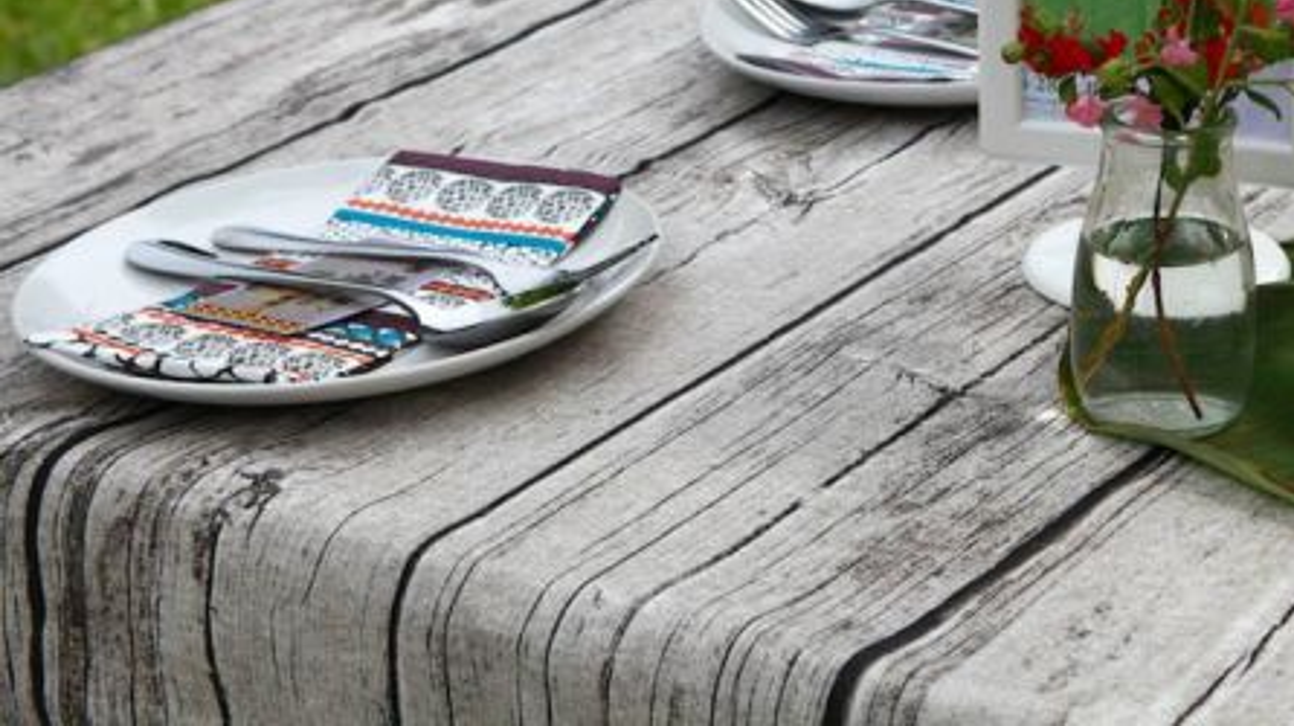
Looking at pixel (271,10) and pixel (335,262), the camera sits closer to pixel (335,262).
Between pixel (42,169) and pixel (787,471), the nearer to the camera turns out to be pixel (787,471).
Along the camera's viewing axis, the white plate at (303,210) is 181cm out.
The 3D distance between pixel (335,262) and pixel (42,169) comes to 21cm.
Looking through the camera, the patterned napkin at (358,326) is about 168cm away.
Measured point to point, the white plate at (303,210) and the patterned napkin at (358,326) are 14cm apart.
